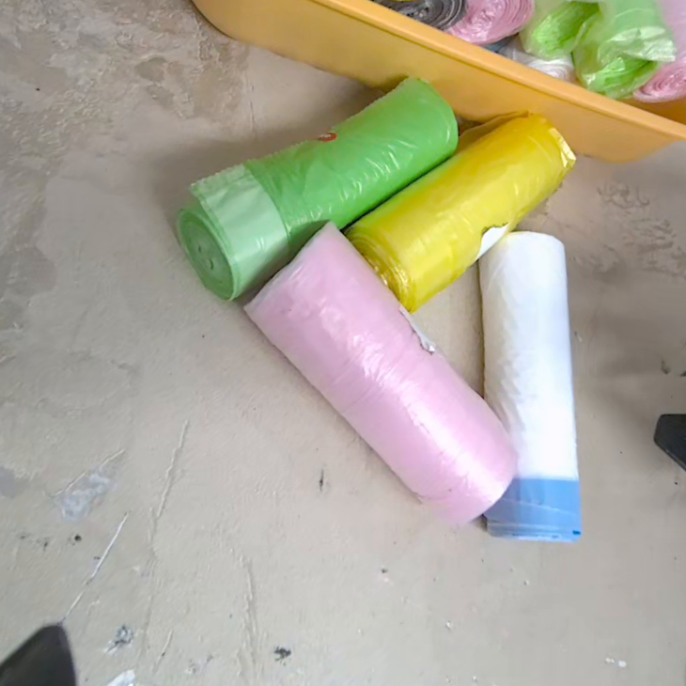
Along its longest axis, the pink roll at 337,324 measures 12.8cm.
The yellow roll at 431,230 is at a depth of 29.4cm.
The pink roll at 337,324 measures 4.6cm across.
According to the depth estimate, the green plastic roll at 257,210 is 25.8cm from the camera.
